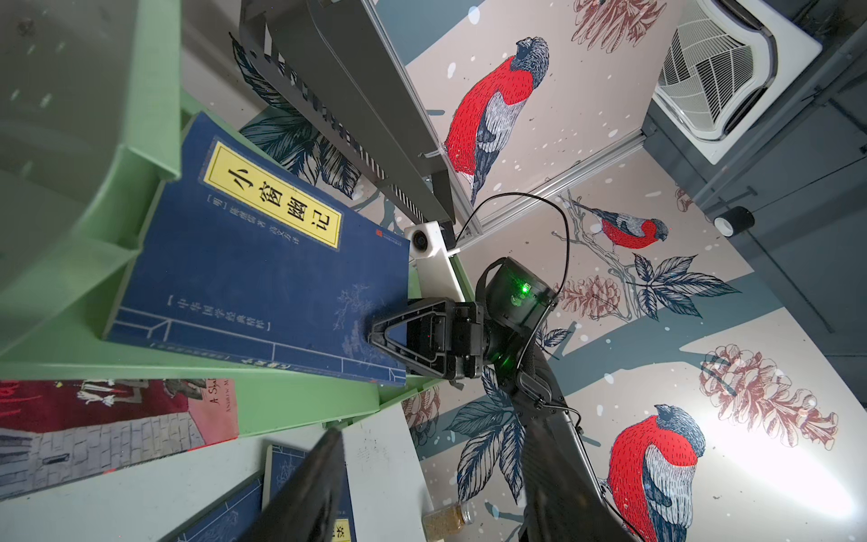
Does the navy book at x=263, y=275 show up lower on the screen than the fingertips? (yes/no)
No
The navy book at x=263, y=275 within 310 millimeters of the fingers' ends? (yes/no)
Yes
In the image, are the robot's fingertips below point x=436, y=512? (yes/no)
No
